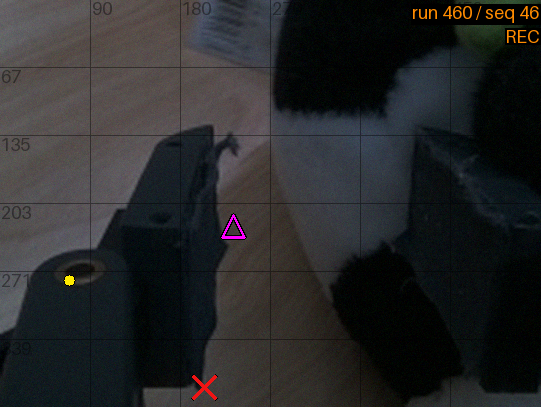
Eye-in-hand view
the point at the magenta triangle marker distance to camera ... 6.9 in.
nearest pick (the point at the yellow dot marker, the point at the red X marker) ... The point at the yellow dot marker.
